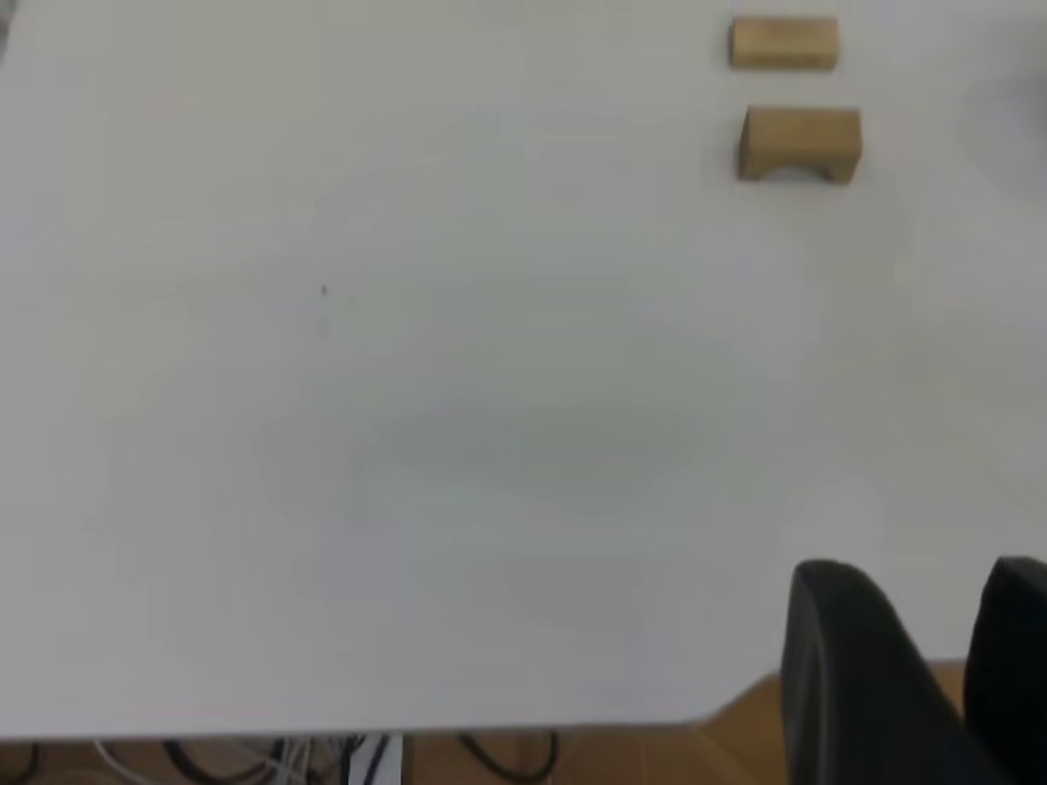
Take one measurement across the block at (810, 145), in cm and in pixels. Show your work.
Real size ≈ 6.4 cm
Opposite edges: (740, 144), (861, 146)
Size in pixels = √((861 - 740)² + (146 - 144)²) = 121 px
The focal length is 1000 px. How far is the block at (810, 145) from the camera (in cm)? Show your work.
Depth = focal length · real size / size in pixels = 1000 · 6.4 / 121 = 52.9 cm
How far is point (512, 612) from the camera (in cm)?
47.5
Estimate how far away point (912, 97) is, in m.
0.60
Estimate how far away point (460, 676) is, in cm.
46.4
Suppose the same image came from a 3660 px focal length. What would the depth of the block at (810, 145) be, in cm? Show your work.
Depth = focal length · real size / size in pixels = 3660 · 6.4 / 121 = 193.6 cm
